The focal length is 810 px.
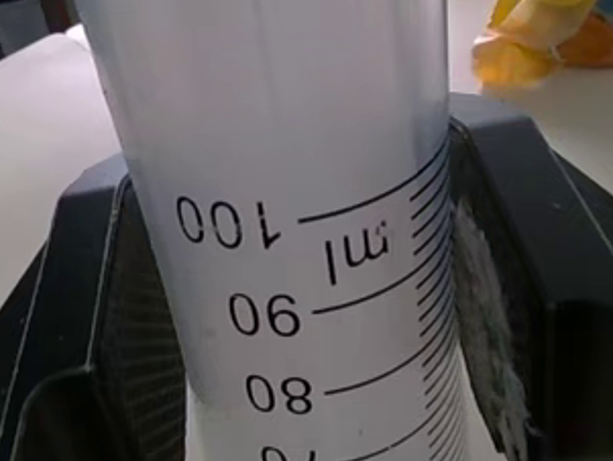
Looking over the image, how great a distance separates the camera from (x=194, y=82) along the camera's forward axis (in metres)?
0.068

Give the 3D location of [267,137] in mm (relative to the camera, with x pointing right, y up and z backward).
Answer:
(-3, 8, -70)

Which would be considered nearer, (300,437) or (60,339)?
(60,339)

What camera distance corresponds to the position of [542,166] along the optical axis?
0.075 metres

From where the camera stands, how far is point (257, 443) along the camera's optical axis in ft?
0.292

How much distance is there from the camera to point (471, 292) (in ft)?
0.271

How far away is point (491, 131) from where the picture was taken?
0.261 feet

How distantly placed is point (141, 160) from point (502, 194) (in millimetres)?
33

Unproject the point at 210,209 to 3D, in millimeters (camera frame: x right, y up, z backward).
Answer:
(-9, 2, -74)

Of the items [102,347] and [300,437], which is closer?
[102,347]

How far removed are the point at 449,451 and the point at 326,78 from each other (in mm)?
50

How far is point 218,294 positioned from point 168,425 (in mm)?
13

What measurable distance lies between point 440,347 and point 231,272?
0.97 inches

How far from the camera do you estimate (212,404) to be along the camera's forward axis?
89 mm

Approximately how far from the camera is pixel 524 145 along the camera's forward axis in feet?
0.254

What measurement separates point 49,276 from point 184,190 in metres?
0.014

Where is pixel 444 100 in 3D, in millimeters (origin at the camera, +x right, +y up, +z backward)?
(13, 13, -79)

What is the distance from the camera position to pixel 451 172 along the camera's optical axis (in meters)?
0.084

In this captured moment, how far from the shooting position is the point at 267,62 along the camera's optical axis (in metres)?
0.067
